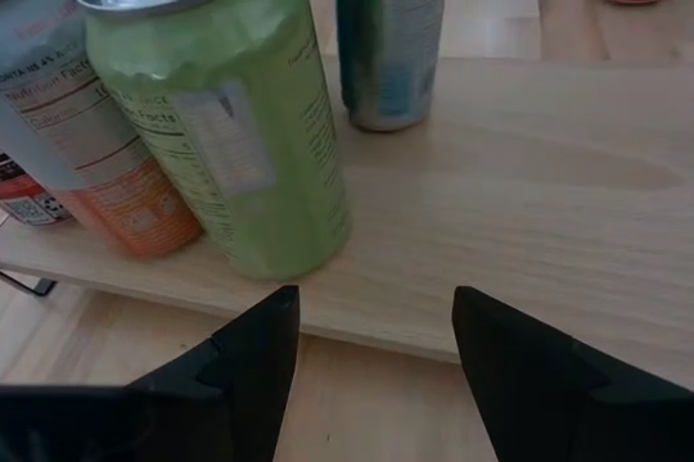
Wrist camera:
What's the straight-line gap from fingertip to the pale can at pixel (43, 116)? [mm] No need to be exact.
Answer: 124 millimeters
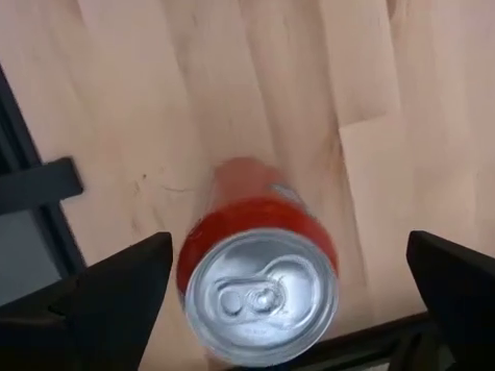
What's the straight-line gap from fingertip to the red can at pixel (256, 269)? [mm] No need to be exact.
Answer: 19 millimeters
